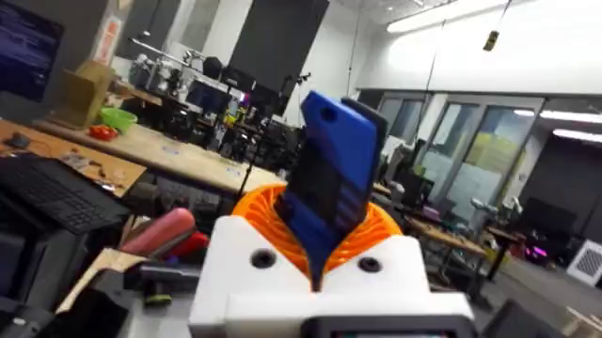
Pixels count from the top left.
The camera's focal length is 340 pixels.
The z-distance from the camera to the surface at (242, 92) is 4988 millimetres.
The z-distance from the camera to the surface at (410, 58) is 6935 millimetres.
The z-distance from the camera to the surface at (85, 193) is 987 millimetres.
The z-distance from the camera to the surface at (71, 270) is 1693 millimetres.
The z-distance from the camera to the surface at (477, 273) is 4474 millimetres.
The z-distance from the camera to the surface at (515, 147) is 4956 millimetres.
